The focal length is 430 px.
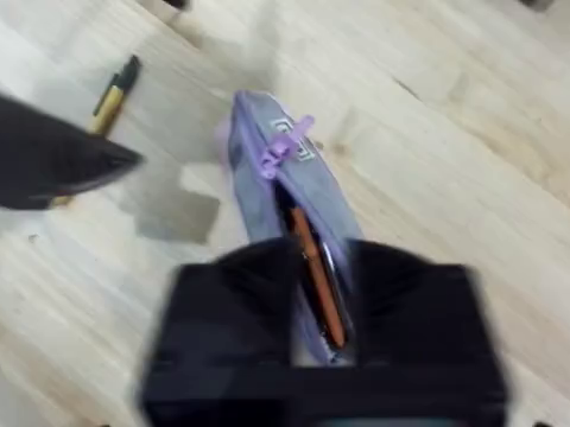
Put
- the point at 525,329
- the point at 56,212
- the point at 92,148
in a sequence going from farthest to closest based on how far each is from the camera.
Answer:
the point at 56,212
the point at 525,329
the point at 92,148

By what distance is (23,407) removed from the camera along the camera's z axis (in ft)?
1.248

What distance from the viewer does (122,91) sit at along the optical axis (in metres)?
0.403

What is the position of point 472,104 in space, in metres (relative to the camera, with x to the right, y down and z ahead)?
(0.173, -0.100, 0.388)

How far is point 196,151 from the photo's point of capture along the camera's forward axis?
396mm

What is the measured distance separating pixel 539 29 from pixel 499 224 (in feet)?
0.636

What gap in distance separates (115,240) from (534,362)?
0.379 m

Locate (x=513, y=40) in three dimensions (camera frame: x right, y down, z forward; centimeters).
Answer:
(21.6, -16.4, 39.2)

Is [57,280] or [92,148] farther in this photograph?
[57,280]

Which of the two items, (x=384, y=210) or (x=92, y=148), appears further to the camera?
(x=384, y=210)

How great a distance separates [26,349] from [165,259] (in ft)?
0.448

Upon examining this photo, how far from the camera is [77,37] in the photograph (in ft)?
1.356

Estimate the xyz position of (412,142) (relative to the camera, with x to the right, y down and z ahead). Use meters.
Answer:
(0.116, -0.064, 0.386)

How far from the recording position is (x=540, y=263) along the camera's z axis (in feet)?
1.211

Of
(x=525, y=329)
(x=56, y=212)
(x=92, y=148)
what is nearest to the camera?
(x=92, y=148)

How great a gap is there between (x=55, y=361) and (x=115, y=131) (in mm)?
204

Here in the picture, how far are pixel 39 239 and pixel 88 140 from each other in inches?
8.68

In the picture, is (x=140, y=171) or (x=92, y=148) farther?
(x=140, y=171)

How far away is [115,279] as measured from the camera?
387 millimetres

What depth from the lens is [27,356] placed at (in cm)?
38.5

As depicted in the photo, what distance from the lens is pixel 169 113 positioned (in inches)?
15.78

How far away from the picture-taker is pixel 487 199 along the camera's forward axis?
378 mm

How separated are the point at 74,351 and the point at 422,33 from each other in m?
0.419
